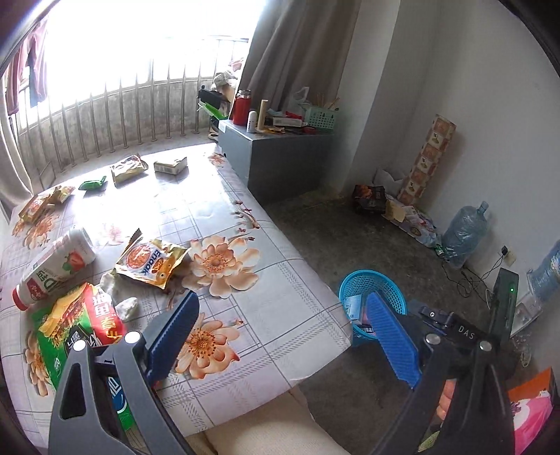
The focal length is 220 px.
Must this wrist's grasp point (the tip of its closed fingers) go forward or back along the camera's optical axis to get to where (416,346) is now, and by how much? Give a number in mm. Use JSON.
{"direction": "back", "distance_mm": 69}

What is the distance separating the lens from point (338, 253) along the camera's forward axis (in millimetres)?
1003

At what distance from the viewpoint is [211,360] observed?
0.663ft

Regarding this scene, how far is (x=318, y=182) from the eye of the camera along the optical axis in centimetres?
132.9

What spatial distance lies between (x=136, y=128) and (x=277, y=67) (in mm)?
1419

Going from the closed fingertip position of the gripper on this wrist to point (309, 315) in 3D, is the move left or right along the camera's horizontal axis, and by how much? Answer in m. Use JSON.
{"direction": "right", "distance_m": 0.038}

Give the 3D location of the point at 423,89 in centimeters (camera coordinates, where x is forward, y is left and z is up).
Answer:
(102.3, -104.1, 106.0)

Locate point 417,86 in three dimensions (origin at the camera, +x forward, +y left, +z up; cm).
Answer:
(99.1, -94.6, 102.8)

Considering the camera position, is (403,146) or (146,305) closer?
(146,305)

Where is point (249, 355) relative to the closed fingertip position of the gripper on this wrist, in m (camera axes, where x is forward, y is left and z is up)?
(0.086, 0.035, -0.100)

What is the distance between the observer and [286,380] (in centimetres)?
20.1

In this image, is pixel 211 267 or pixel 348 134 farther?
pixel 348 134

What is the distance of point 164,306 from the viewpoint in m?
0.235

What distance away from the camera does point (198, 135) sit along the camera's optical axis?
1.813m

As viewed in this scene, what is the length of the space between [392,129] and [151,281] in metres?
1.533

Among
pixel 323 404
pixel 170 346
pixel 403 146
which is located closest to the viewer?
pixel 170 346

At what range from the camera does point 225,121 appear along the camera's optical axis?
3.268 ft

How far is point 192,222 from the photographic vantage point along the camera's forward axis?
347 millimetres

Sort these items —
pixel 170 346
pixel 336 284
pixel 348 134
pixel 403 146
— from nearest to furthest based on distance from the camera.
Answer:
1. pixel 170 346
2. pixel 336 284
3. pixel 348 134
4. pixel 403 146

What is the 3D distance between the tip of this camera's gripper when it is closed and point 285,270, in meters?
0.178

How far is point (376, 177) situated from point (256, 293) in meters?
1.454

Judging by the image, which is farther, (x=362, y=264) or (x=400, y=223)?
(x=400, y=223)

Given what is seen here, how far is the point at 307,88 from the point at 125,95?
154.5cm

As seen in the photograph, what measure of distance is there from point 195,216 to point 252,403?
0.997 ft

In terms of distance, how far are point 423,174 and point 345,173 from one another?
0.543 metres

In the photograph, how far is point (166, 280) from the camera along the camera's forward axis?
0.252 metres

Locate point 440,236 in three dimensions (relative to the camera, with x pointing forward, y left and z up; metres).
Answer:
(1.181, -1.105, -0.007)
